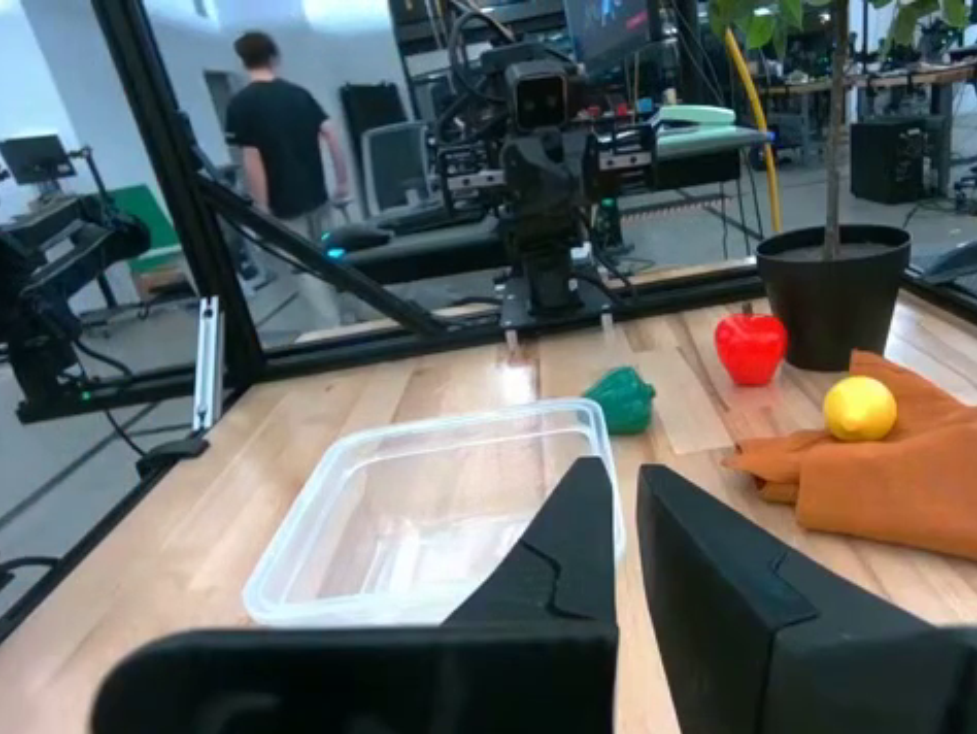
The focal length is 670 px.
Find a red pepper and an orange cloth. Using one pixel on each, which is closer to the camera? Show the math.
Red pepper: at (751, 332), depth ≈ 52.8 cm
Orange cloth: at (975, 487), depth ≈ 33.0 cm
Comparison: 33.0 < 52.8
Closer to the camera: orange cloth
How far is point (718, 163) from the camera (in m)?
1.057
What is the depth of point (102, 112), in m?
3.847
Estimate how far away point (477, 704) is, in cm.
3.7
